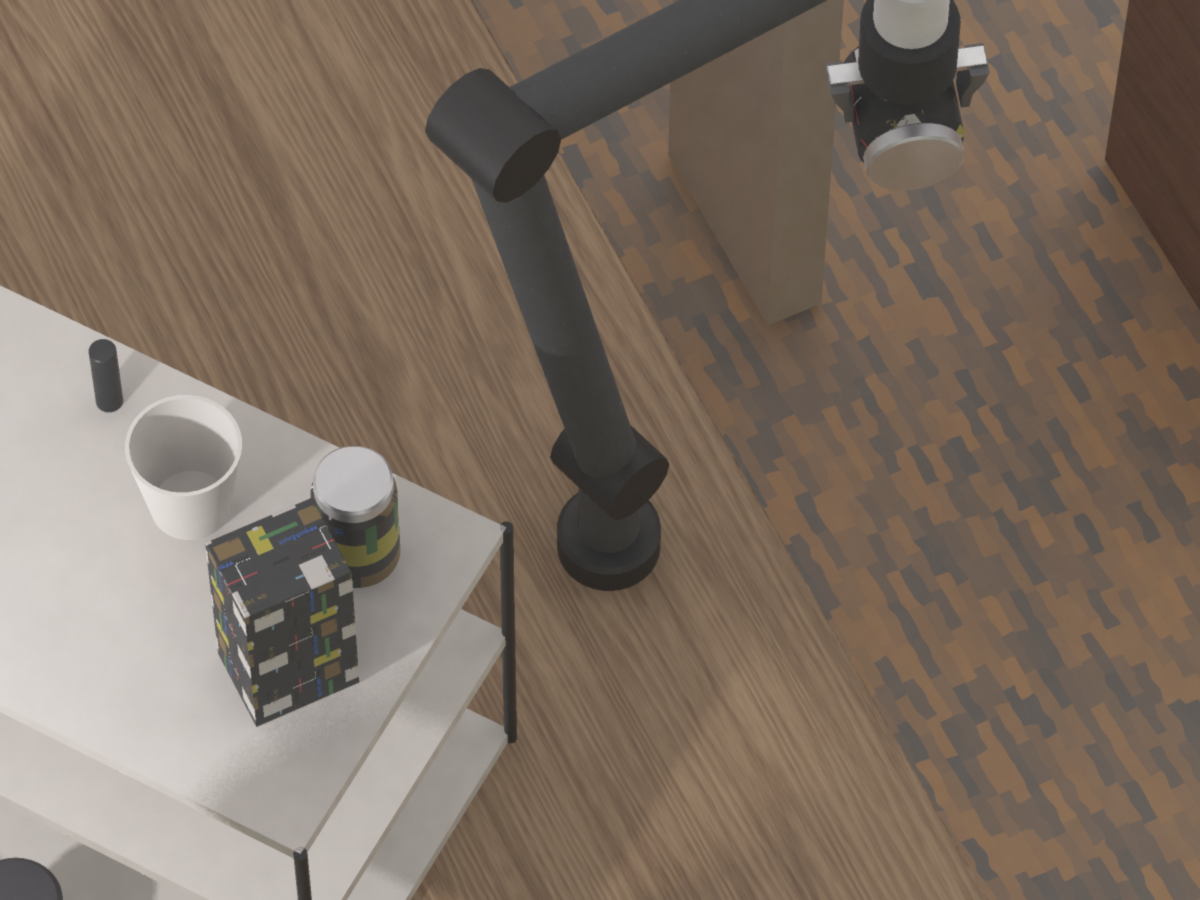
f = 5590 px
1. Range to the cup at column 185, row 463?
4.08 meters
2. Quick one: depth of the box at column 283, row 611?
3.86 meters
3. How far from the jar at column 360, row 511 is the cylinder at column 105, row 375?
0.25 meters
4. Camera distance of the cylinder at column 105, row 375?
4.07 meters
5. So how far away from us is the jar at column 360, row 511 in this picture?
3.95 meters
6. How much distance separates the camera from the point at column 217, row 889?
4.10 meters
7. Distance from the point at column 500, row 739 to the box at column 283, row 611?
0.52 meters
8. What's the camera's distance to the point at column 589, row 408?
4.17 meters
